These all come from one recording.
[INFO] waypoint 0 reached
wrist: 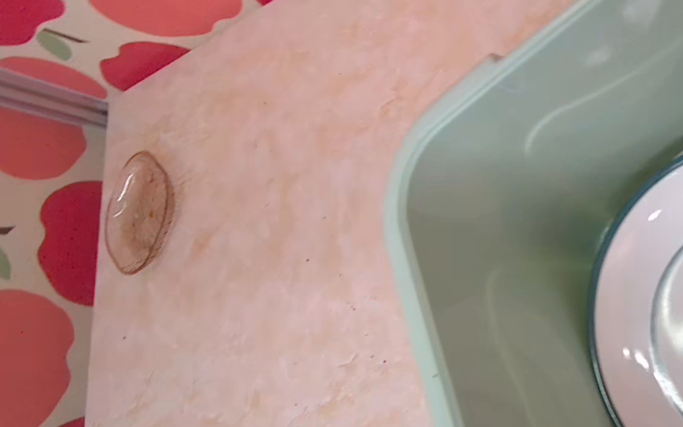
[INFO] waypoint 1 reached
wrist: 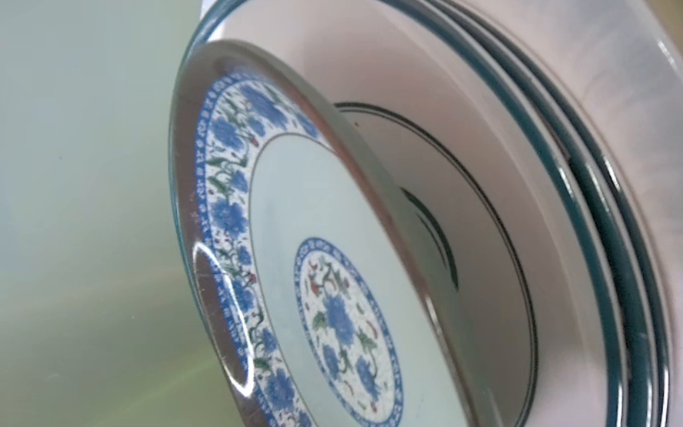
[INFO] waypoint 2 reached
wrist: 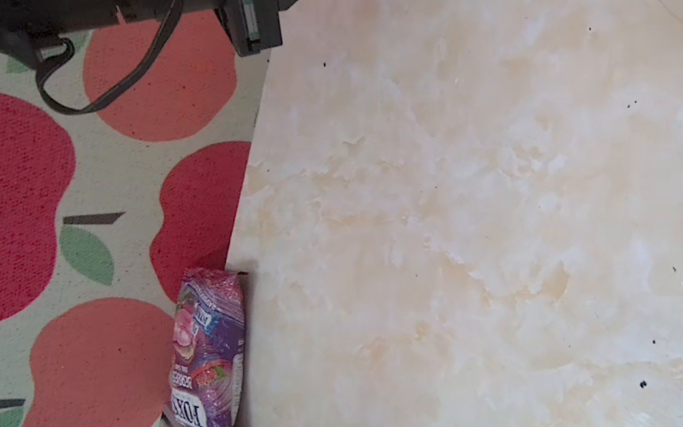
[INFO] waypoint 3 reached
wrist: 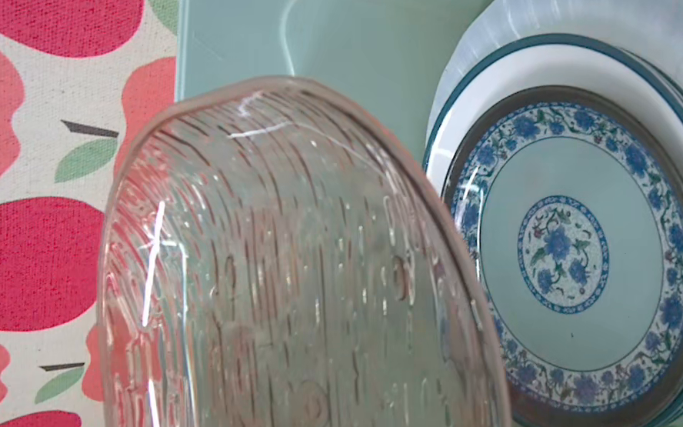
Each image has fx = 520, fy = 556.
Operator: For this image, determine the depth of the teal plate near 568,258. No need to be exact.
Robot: 23 centimetres
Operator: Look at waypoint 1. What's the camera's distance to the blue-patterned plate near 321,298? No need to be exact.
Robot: 15 centimetres
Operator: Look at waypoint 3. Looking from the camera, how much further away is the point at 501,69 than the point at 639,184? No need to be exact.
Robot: 5 centimetres
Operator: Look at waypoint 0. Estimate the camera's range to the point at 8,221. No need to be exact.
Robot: 89 centimetres
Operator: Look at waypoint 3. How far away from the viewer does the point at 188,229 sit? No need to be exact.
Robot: 18 centimetres
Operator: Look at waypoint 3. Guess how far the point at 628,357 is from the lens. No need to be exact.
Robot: 20 centimetres
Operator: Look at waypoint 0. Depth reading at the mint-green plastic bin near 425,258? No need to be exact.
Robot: 21 centimetres
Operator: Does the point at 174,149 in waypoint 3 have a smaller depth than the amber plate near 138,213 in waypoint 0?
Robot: yes
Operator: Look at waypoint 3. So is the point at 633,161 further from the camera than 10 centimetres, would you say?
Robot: yes
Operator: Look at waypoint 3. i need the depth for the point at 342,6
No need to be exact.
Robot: 28 centimetres
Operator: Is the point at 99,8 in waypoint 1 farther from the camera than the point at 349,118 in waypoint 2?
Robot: no
